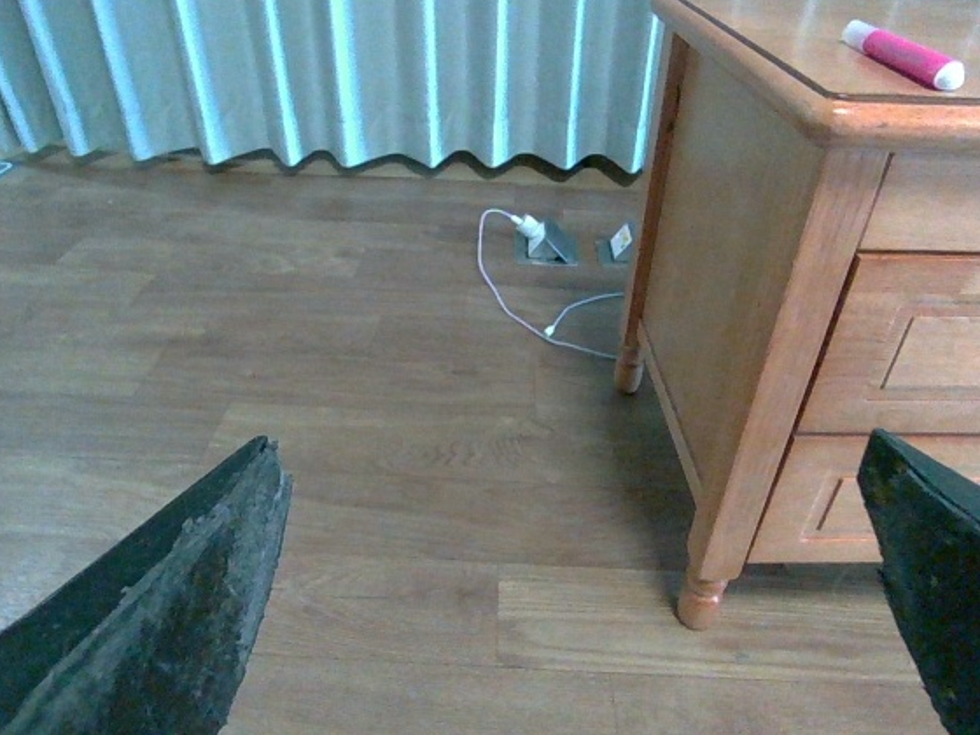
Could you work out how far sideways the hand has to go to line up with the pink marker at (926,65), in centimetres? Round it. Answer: Right 23 cm
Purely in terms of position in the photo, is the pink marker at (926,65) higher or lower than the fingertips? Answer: Higher
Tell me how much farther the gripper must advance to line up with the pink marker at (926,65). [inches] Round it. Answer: 13 in
